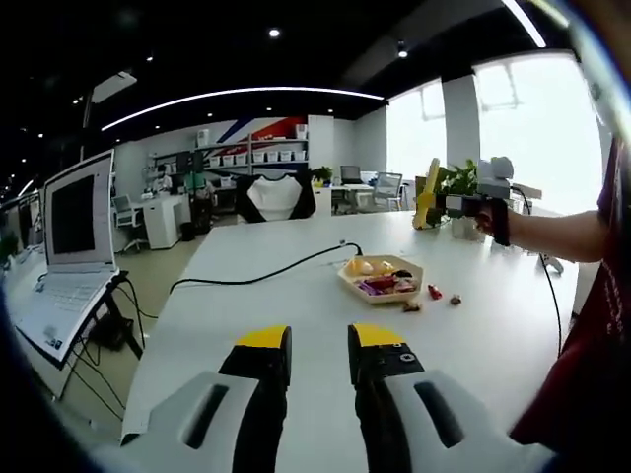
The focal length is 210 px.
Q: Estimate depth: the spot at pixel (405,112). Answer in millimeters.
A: It's 3211 millimeters away.
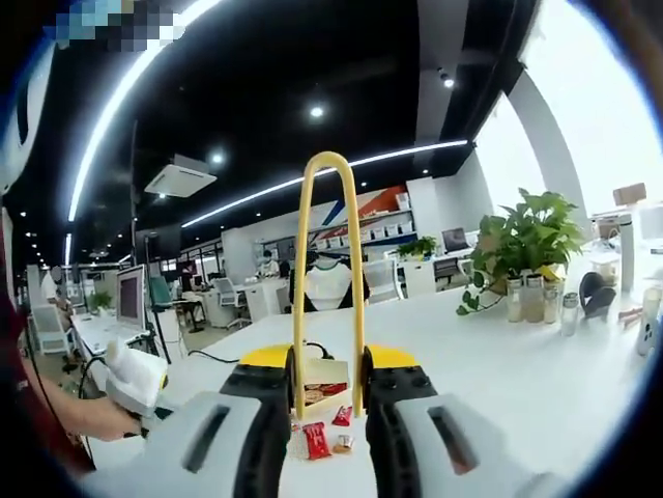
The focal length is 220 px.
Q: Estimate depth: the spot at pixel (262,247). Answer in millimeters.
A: It's 5444 millimeters away.
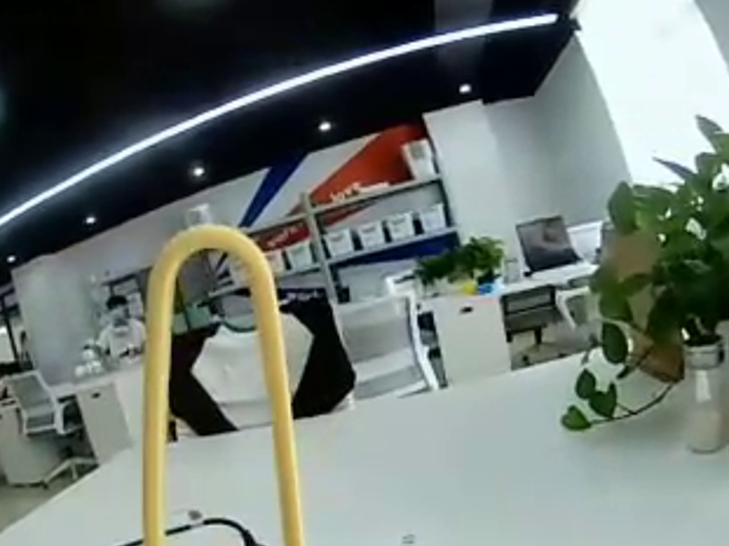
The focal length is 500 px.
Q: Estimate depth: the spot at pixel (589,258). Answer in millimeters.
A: It's 3050 millimeters away.
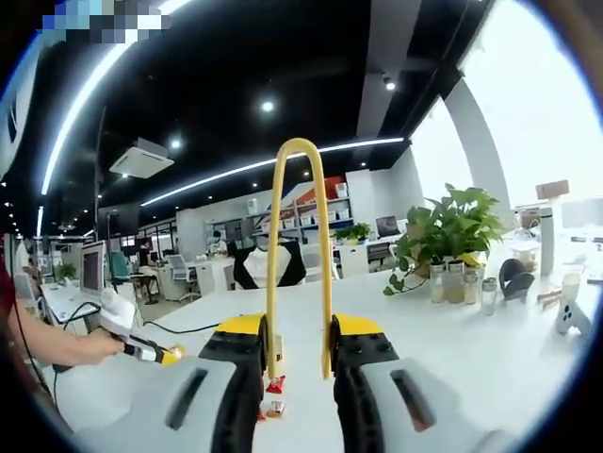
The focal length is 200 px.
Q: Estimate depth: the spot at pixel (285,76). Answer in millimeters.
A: It's 1963 millimeters away.
